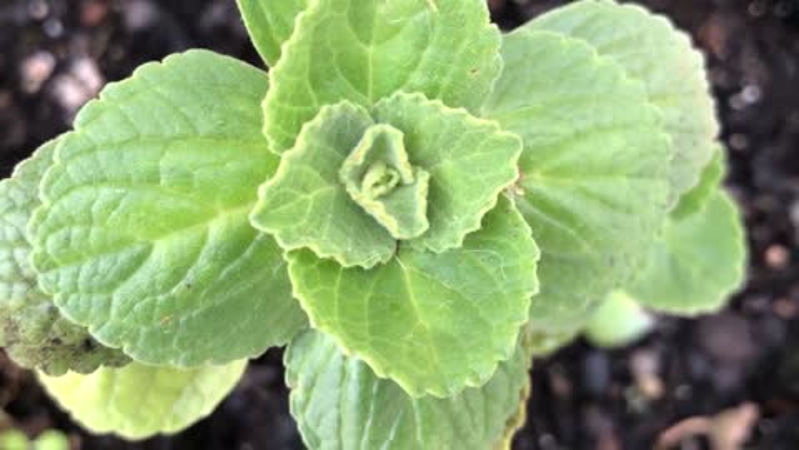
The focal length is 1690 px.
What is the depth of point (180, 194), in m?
0.326
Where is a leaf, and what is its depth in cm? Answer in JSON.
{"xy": [168, 217], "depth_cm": 32.4}
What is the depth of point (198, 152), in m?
0.326
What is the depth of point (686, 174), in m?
0.394
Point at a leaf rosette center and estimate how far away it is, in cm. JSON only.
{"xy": [385, 180], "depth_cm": 32.7}
